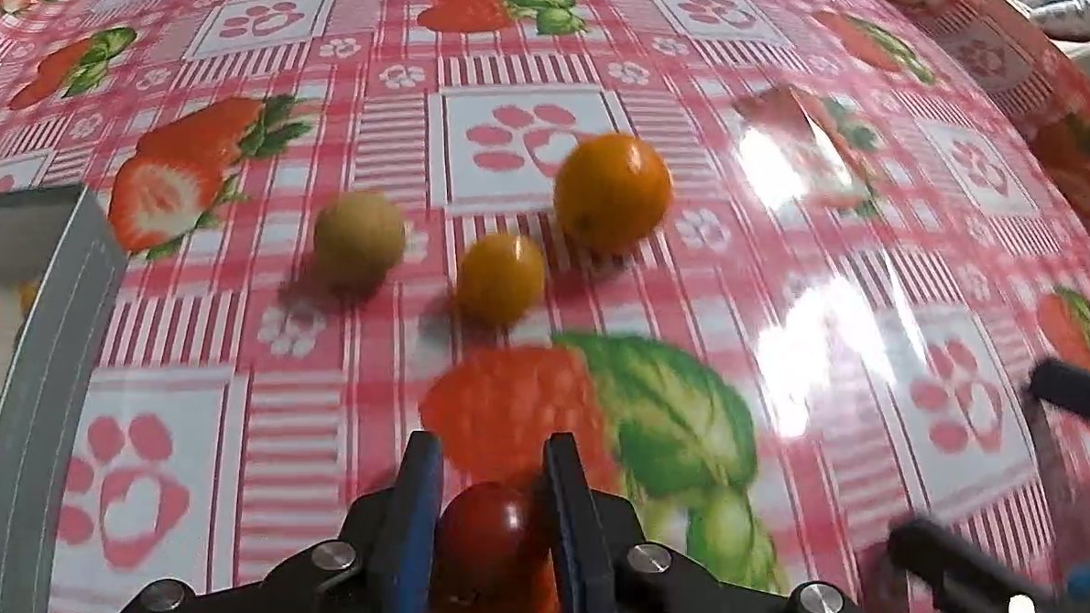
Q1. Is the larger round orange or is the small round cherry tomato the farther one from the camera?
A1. the larger round orange

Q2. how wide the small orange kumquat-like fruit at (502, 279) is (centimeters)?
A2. about 2.2 cm

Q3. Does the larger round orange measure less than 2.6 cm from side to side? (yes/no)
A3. no

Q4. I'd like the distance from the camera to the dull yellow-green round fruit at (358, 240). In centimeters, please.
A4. about 14.6 cm

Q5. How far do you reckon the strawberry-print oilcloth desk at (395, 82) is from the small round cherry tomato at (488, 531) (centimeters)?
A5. about 18.6 cm

